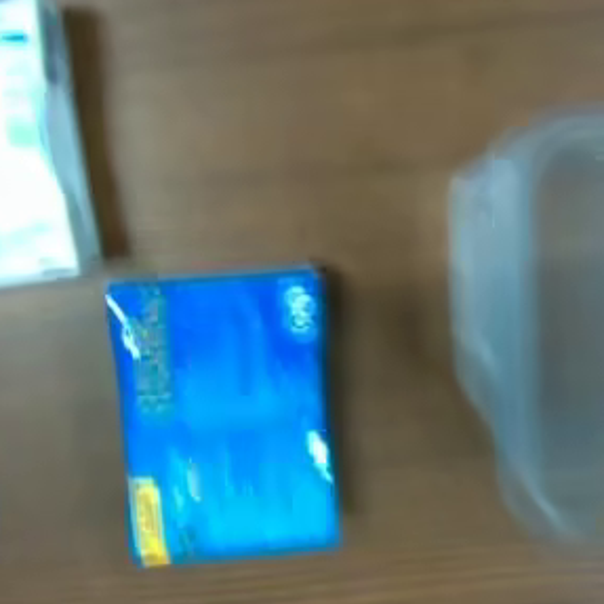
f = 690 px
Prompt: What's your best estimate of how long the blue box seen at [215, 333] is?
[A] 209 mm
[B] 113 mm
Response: B

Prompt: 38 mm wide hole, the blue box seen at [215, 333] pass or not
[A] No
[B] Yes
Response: A

